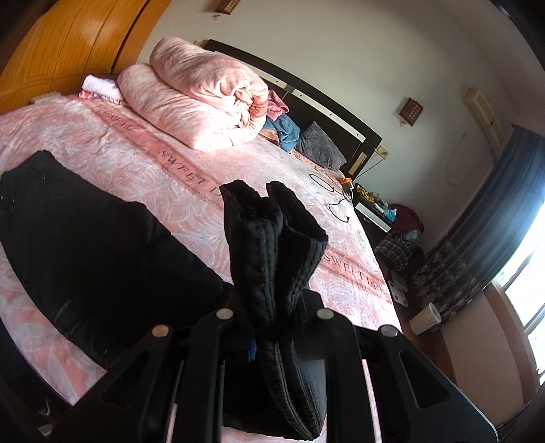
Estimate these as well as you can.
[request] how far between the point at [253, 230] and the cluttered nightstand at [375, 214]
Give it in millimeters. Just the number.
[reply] 1957
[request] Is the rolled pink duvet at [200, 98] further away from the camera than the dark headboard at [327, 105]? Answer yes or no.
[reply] no
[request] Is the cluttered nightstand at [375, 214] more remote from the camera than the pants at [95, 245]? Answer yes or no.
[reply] yes
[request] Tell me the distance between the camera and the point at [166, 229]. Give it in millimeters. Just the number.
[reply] 322
